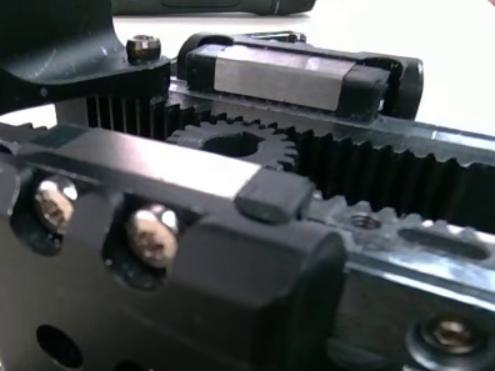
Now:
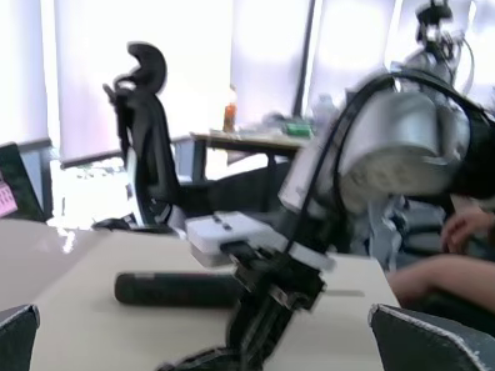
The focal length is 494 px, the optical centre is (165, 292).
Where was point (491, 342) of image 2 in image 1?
on the gripper
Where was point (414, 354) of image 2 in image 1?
on the gripper
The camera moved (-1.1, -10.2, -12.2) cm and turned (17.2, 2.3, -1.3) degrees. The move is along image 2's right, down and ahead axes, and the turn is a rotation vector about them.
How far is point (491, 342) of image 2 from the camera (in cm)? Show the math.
In image 1: it moves with the camera, so can't triangulate
Depth ≈ 7.5 cm
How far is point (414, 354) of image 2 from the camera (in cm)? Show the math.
In image 1: it moves with the camera, so can't triangulate
Depth ≈ 8.5 cm
